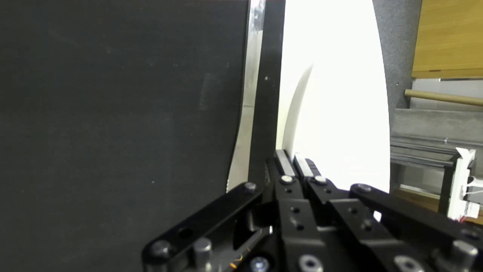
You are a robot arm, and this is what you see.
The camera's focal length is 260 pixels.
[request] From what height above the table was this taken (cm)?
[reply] 13.7 cm
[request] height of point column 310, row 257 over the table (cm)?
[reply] 10.4 cm
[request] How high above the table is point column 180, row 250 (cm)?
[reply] 7.1 cm
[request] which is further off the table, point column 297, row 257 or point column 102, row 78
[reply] point column 297, row 257
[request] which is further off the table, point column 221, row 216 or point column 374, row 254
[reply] point column 374, row 254
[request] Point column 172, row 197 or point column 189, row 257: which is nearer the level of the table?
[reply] point column 172, row 197
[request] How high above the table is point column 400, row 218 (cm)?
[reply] 11.3 cm
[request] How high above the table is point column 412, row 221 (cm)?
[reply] 11.7 cm
